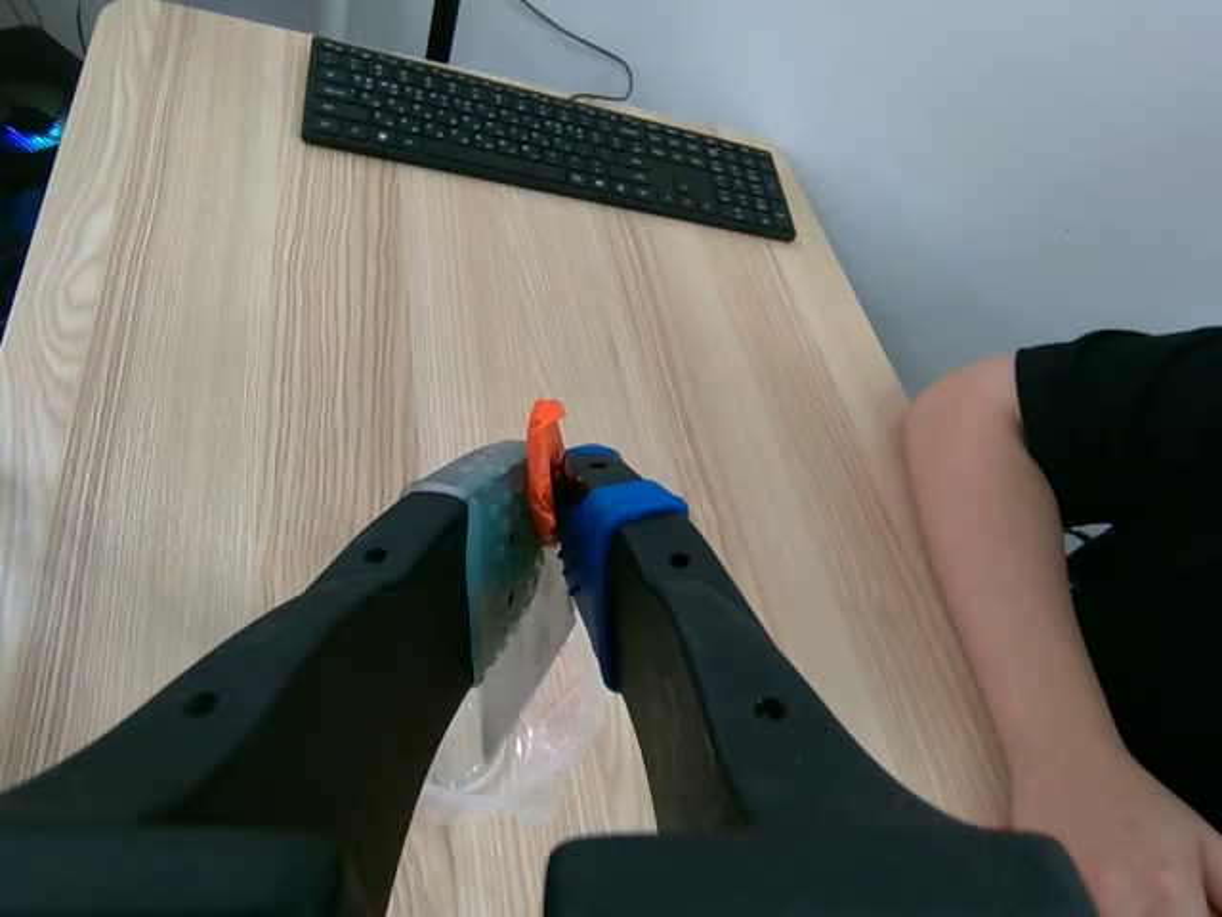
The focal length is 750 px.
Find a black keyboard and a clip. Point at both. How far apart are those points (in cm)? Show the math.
Black keyboard: pixel (545, 134), depth ≈ 60.8 cm
Clip: pixel (545, 469), depth ≈ 12.7 cm
Gap in the image plane ≈ 26.8 cm
Depth gap = 60.8 - 12.7 = 48.1 cm
Straight-line distance = √(gap in the image plane² + depth gap²) = √(26.8² + 48.1²) = 55.1 cm
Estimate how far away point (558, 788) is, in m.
0.342
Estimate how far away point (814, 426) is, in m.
0.545
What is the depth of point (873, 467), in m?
0.542
